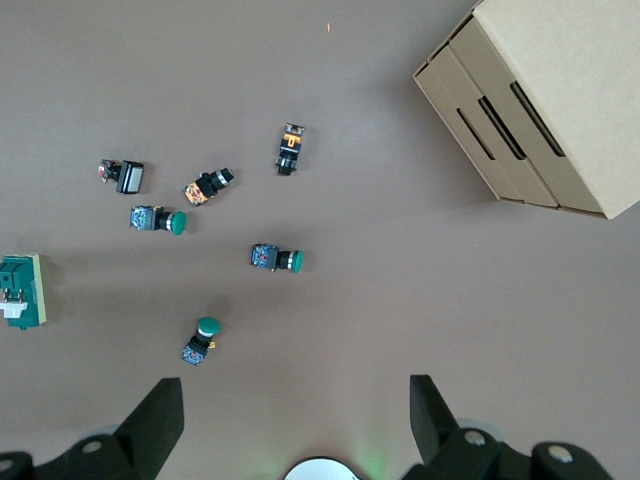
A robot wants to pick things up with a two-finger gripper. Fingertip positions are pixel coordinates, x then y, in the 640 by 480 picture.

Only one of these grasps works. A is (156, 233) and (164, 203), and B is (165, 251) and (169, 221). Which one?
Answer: A

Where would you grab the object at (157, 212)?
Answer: [[160, 234], [162, 201]]

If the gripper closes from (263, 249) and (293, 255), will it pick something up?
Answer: No

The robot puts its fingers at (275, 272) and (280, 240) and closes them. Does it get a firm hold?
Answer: Yes

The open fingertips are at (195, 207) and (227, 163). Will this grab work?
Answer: Yes

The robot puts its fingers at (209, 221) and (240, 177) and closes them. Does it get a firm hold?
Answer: No

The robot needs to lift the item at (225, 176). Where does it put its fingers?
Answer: [[200, 169], [222, 198]]

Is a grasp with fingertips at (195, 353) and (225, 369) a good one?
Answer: No

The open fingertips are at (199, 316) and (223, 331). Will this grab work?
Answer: Yes

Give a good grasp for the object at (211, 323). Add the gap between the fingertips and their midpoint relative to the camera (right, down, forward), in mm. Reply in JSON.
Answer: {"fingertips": [[189, 331], [220, 347]], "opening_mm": 60, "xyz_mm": [-202, 168, 663]}

